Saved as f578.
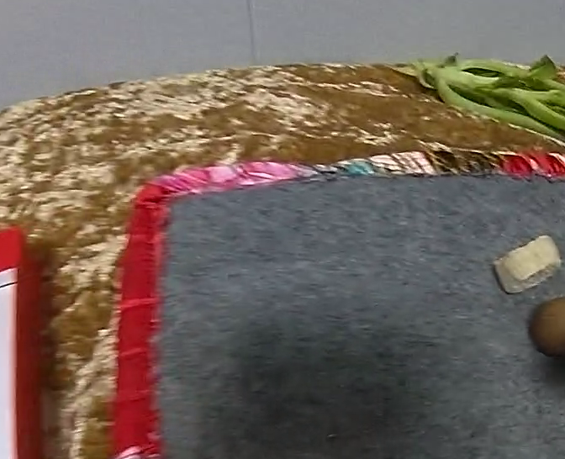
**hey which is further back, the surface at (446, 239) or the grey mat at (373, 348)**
surface at (446, 239)

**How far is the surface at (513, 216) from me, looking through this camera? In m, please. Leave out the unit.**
0.228

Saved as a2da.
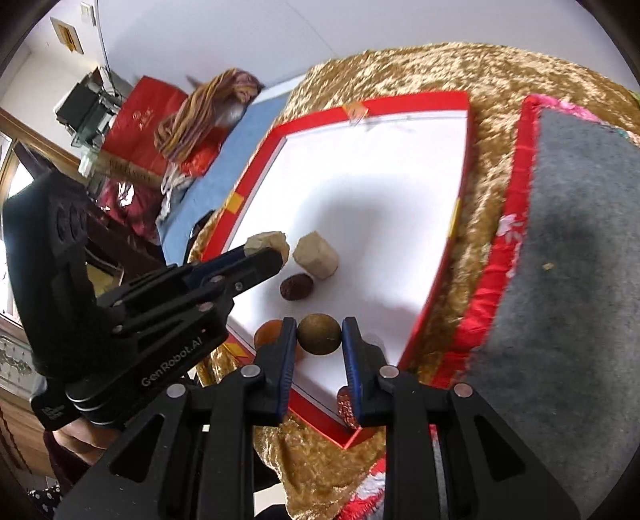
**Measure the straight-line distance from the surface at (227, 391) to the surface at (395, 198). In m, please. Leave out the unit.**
0.165

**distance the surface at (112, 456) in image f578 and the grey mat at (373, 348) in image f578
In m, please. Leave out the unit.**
0.098

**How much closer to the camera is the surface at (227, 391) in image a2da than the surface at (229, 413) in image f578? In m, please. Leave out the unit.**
0.094

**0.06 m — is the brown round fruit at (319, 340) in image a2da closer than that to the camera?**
no

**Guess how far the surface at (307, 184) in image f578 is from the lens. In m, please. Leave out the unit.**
0.235

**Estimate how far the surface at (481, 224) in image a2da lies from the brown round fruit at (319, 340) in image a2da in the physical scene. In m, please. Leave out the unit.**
0.116

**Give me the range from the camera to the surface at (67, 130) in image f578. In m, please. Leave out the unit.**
0.288

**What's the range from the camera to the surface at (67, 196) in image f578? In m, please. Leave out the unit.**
0.248

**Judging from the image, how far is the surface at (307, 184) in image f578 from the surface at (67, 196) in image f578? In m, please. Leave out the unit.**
0.119

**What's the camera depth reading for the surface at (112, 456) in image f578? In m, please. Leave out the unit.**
0.148

